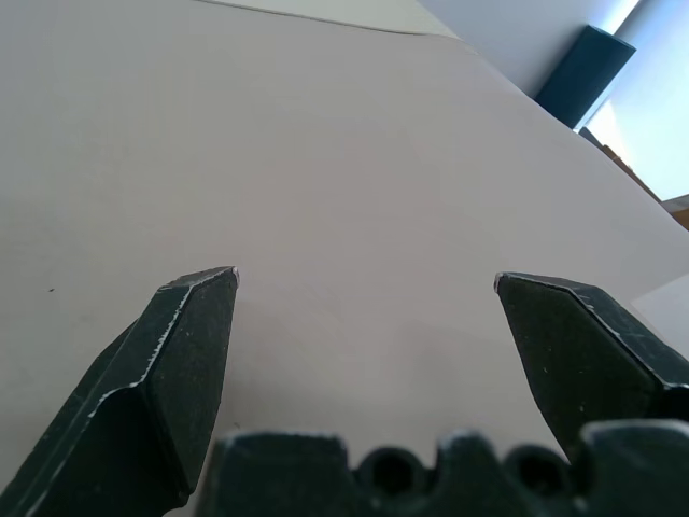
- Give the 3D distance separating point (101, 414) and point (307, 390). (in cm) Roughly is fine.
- 6 cm.
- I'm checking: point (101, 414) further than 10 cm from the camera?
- No.
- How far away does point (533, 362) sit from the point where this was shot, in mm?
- 86 mm.
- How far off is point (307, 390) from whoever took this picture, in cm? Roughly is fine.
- 10 cm.
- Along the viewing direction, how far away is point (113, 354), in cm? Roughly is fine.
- 6 cm.
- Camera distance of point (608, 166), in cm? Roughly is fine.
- 34 cm.
